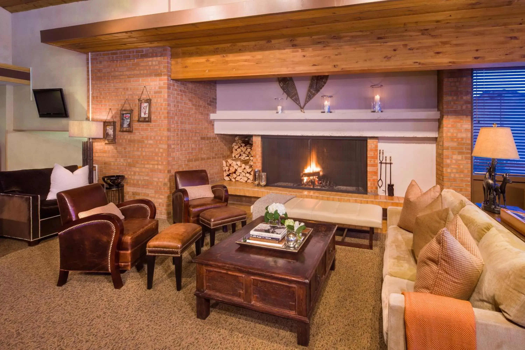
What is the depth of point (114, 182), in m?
4.863
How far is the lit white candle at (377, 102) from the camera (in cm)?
482.0
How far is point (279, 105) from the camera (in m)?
5.473
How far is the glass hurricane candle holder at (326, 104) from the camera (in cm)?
514.5
